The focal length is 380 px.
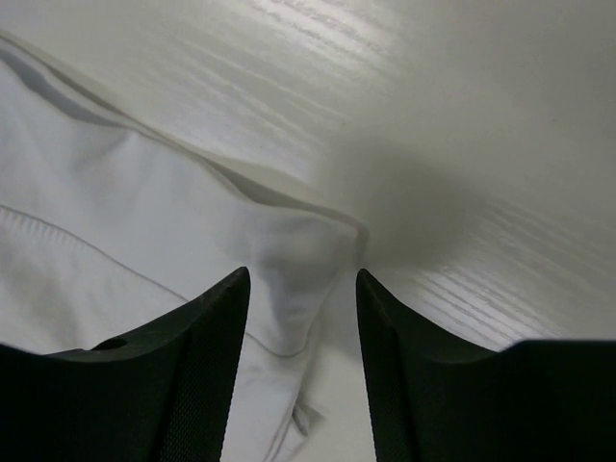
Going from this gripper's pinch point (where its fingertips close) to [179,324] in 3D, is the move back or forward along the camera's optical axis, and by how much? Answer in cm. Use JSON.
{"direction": "back", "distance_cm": 6.0}

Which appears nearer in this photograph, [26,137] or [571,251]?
[571,251]

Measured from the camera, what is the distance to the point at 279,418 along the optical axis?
20.8 cm

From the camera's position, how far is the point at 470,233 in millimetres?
134

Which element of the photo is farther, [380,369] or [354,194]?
[354,194]

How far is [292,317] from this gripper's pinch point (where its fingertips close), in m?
0.033

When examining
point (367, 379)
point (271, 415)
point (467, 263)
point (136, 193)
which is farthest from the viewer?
point (271, 415)

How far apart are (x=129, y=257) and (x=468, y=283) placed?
157 mm

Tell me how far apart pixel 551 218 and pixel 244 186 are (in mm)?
110

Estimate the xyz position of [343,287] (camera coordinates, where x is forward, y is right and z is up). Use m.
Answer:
(0.159, 0.011, -0.025)

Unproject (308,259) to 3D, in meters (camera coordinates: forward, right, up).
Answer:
(0.158, -0.003, -0.013)

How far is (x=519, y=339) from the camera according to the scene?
149mm

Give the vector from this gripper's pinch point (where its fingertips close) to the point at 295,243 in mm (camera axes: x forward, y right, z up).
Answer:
(7, -3, 13)

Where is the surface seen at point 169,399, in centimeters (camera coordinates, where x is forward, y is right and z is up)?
(7.0, -2.7, -3.2)

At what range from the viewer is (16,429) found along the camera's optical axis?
0.129 feet

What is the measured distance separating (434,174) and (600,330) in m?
0.084

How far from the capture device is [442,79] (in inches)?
4.54

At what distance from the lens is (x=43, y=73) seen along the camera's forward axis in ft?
0.509

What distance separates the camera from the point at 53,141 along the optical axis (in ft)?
0.554

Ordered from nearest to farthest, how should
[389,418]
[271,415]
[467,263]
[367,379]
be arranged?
[389,418]
[367,379]
[467,263]
[271,415]

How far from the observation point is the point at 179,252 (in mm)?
176

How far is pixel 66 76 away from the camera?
15.3 centimetres

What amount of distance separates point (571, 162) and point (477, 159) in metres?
0.027

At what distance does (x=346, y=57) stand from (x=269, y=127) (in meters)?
0.037

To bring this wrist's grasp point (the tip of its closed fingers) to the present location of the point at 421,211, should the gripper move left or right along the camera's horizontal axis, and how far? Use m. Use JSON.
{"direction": "right", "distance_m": 0.043}

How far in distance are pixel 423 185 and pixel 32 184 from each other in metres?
0.185

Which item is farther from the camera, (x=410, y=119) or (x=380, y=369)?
(x=410, y=119)
